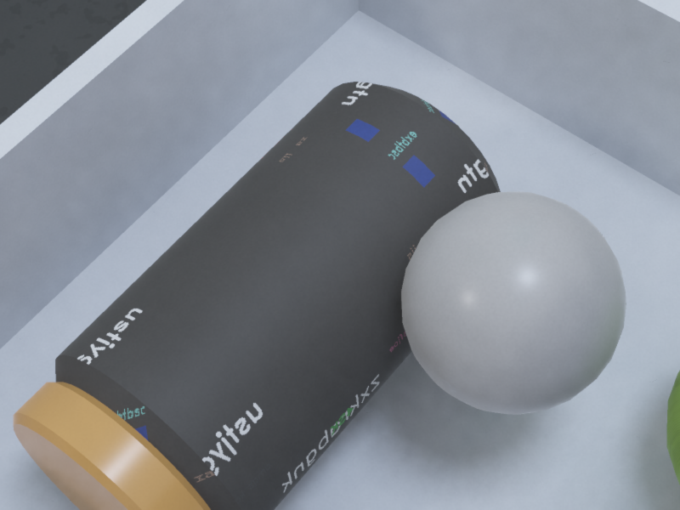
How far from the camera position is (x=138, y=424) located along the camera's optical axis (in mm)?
302

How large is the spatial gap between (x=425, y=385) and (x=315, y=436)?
6.3cm

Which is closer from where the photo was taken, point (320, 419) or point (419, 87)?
point (320, 419)

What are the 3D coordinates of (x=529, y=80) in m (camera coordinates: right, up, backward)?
(0.064, 0.059, -0.422)

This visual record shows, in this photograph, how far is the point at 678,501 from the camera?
356 millimetres

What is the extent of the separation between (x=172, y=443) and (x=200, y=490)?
0.58 inches

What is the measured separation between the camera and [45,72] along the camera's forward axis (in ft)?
1.482

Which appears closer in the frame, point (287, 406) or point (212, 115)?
point (287, 406)

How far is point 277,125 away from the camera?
0.432 meters

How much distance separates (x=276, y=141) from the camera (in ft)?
1.405

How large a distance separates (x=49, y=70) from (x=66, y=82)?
107 mm

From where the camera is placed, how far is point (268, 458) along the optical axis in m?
0.312

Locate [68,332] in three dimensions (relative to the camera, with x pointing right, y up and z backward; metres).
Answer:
(-0.085, -0.024, -0.391)

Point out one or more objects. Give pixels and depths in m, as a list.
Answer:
- ball (513, 303): 0.292 m

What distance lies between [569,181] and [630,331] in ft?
0.192

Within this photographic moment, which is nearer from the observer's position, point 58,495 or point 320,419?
point 320,419

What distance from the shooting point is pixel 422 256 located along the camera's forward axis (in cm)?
31.0

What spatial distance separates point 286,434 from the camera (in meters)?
0.315
